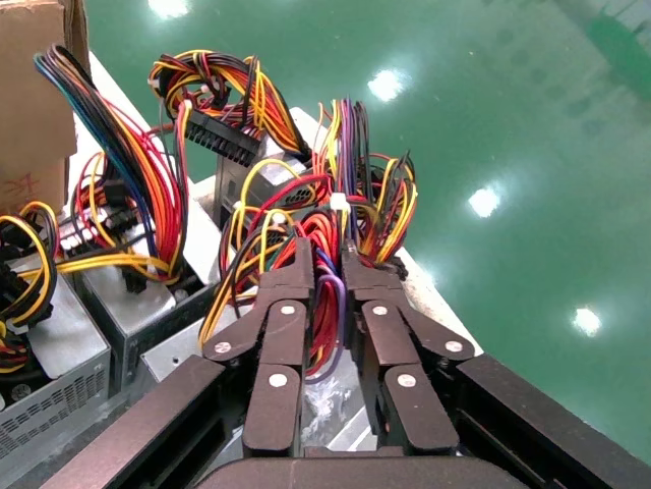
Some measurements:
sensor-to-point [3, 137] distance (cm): 28.1
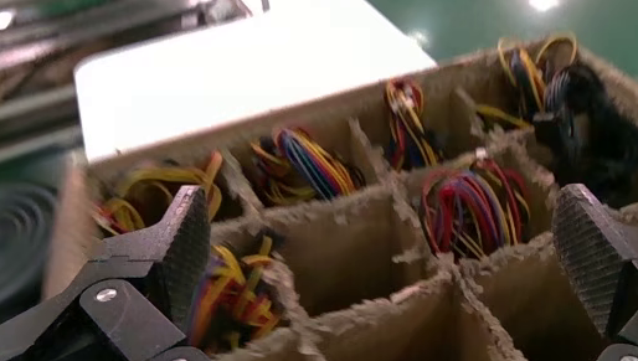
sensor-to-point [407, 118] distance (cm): 35.3
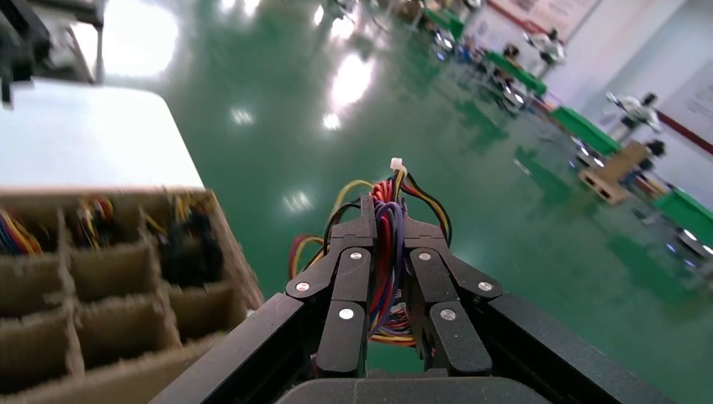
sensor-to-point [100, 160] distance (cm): 86.3
